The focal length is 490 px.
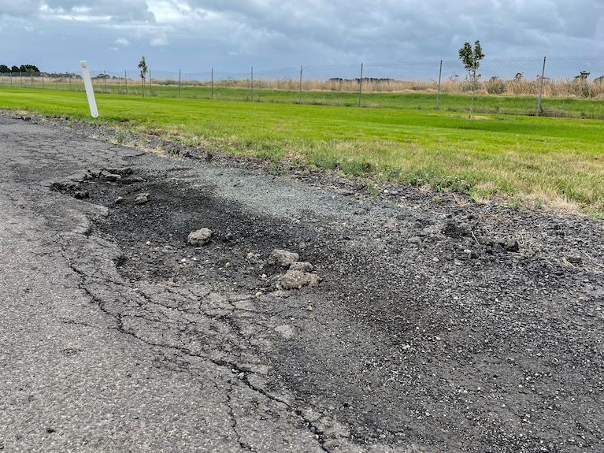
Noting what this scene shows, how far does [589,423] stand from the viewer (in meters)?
2.13

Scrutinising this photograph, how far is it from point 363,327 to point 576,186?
15.0 ft

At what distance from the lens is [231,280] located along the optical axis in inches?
141

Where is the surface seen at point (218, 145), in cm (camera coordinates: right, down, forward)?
(-167, -162, 967)

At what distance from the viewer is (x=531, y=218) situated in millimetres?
4864

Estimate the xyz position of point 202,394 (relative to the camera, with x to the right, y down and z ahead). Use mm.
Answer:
(-460, 777, 2246)

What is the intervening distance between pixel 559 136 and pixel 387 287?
12538 mm

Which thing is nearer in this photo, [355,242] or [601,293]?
[601,293]

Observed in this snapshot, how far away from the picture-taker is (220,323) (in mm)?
2913

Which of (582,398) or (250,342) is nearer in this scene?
(582,398)

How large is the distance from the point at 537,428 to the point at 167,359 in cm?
176

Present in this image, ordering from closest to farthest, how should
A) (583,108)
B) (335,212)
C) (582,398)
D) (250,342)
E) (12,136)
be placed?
(582,398)
(250,342)
(335,212)
(12,136)
(583,108)

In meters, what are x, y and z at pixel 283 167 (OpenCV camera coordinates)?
(-0.28, -0.92, 7.58)

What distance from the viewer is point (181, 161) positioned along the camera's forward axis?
26.1 feet

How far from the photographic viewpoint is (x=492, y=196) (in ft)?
18.9

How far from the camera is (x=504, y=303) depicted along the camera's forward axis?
10.4 feet

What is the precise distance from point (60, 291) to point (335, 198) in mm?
3307

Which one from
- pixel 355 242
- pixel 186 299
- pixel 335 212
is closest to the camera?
pixel 186 299

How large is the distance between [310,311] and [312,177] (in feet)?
13.1

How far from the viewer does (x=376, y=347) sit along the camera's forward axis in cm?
271

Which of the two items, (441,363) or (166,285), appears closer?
(441,363)

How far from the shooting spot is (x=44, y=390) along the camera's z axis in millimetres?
2216

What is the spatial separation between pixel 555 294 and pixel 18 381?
10.5ft
